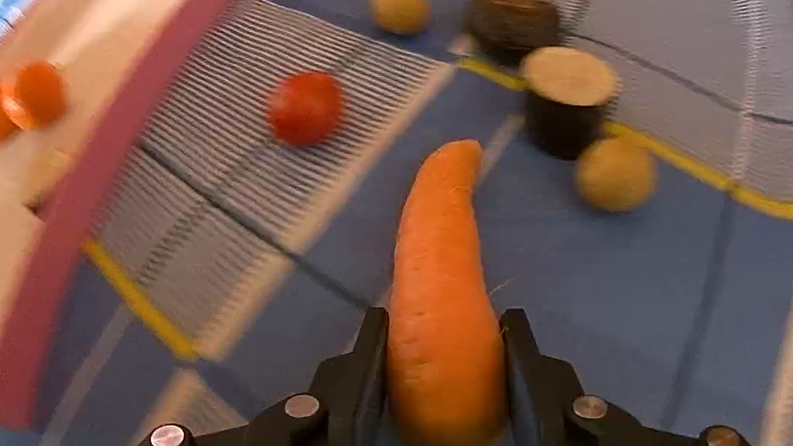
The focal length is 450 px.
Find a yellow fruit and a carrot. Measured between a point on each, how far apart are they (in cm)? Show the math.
Yellow fruit: at (399, 5), depth ≈ 19.1 cm
Carrot: at (444, 362), depth ≈ 9.7 cm
Offset across the image ≈ 12.7 cm
Depth offset = 19.1 − 9.7 = 9.4 cm
Total distance = √(offset across the image² + depth offset²) = √(12.7² + 9.4²) = 15.8 cm
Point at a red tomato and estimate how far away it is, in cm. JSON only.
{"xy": [305, 104], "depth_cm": 15.5}
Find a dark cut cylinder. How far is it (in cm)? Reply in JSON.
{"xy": [573, 87], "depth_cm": 15.0}
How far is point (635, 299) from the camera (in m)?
0.14
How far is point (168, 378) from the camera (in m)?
0.12
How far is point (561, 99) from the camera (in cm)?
14.6
